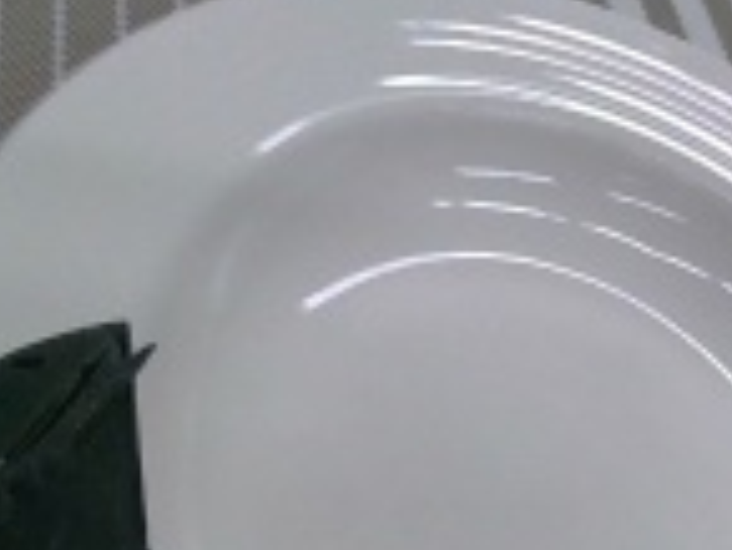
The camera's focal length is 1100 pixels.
Question: Distance from camera: which is greater, the spot at pixel (401, 259) or the spot at pixel (133, 174)?
A. the spot at pixel (401, 259)
B. the spot at pixel (133, 174)
Answer: A

Question: Distance from camera: which is greater, the plate located at (512, 355) or the spot at pixel (249, 406)?
A. the spot at pixel (249, 406)
B. the plate located at (512, 355)
Answer: B

Question: distance from camera to the spot at pixel (335, 148)?
A. 0.109 m
B. 0.202 m
Answer: B

Question: Could you estimate how far the spot at pixel (325, 169) is from the camera?
A. 0.285 m
B. 0.201 m
C. 0.142 m
D. 0.100 m
Answer: B

Question: I need to know: is the spot at pixel (552, 63) over 0.4 m from the camera?
A. No
B. Yes
Answer: A

Question: Judging from the image, how far is the spot at pixel (249, 406) from the plate located at (512, 355)?
A. 0.056 m
B. 0.100 m
Answer: A

